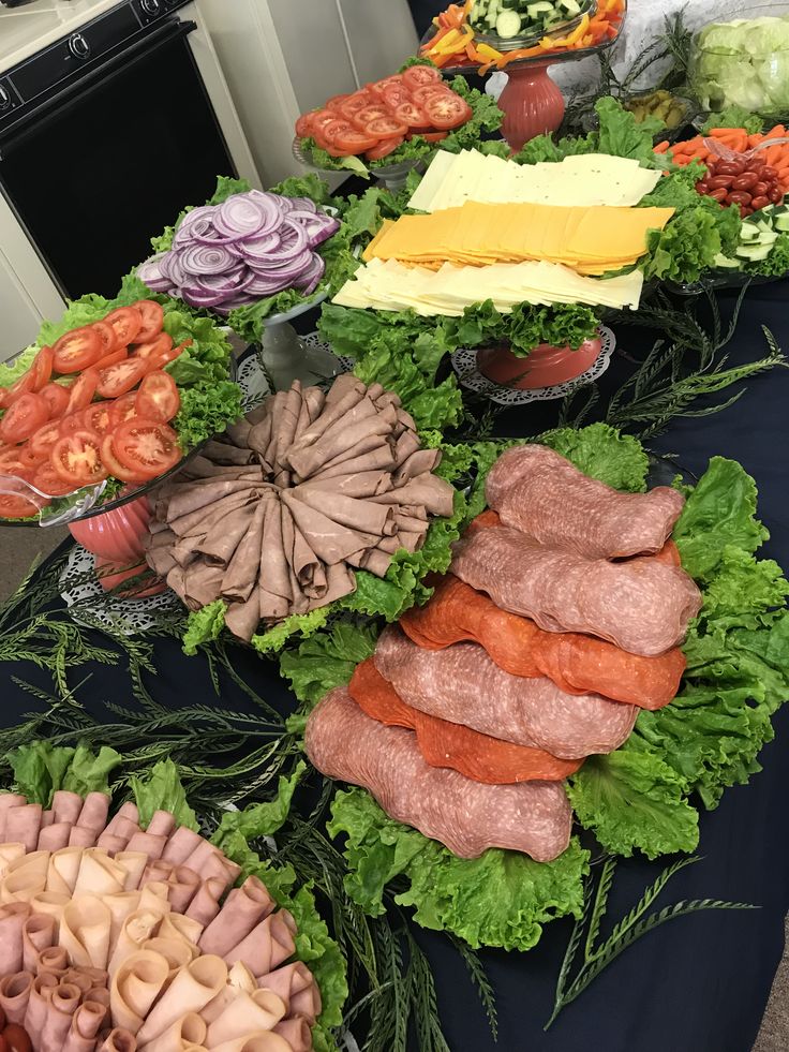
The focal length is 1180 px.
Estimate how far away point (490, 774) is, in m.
1.031
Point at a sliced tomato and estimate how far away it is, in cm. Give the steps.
Position in the image: (146, 446)
Endpoints: (112, 434), (180, 458)
Size in the image = sqrt((180 - 112)^2 + (458 - 434)^2) = 72 px
True size ≈ 6.9 cm
Distance from the camera = focal length * true size / size in the image = 1180 * 6.9 / 72 = 113.1 cm
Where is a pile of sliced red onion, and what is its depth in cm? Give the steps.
Position in the image: (242, 252)
Endpoints: (142, 278), (339, 226)
Size in the image = sqrt((339 - 142)^2 + (278 - 226)^2) = 204 px
True size ≈ 24.8 cm
Distance from the camera = focal length * true size / size in the image = 1180 * 24.8 / 204 = 143.5 cm
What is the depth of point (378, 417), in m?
1.183
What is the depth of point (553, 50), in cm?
173.2
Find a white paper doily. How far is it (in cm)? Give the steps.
Position in the image: (533, 394)
Endpoints: (462, 383), (608, 366)
Size in the image = sqrt((608 - 462)^2 + (383 - 366)^2) = 147 px
True size ≈ 18.1 cm
Distance from the camera = focal length * true size / size in the image = 1180 * 18.1 / 147 = 145.3 cm
